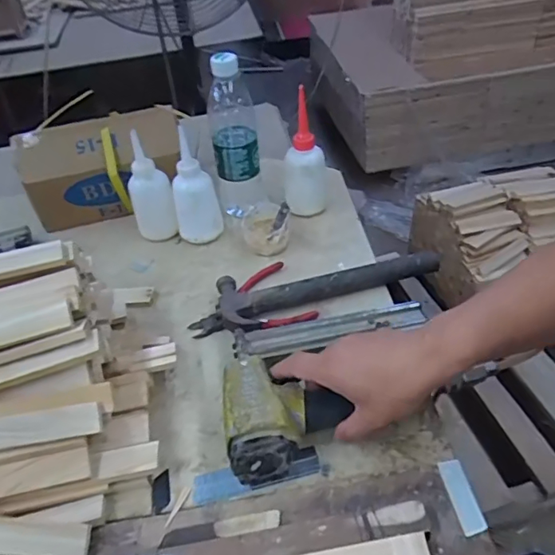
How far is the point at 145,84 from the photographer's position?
80.04 inches

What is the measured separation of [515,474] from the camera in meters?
1.082

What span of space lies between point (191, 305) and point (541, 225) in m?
0.979

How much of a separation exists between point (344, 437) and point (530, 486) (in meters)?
0.777

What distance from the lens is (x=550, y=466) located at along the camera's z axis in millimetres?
1083

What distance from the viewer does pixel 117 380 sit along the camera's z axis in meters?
0.537

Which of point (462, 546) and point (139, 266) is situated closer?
point (462, 546)

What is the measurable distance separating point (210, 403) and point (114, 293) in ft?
0.737

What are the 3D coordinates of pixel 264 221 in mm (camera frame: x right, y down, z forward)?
(-19, -80, 757)

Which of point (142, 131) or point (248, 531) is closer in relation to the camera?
point (248, 531)

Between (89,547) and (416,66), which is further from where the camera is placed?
(416,66)

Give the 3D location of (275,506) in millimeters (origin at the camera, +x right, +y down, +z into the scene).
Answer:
(-2, 199, 460)

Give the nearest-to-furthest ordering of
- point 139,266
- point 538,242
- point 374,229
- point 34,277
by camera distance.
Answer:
point 34,277 < point 139,266 < point 538,242 < point 374,229

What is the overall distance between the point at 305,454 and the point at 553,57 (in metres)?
1.979

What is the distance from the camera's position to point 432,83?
1802mm

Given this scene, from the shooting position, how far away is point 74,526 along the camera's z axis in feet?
1.464

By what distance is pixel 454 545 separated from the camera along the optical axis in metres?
0.418

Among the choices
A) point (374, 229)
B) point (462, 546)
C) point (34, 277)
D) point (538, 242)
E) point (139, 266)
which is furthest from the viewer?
point (374, 229)

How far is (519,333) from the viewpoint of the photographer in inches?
16.36

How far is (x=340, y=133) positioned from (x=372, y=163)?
36.5 centimetres

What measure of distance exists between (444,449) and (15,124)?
2246 millimetres

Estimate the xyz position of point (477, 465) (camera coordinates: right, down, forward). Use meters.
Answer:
(0.413, 0.389, 1.097)

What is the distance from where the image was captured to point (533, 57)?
1928 mm
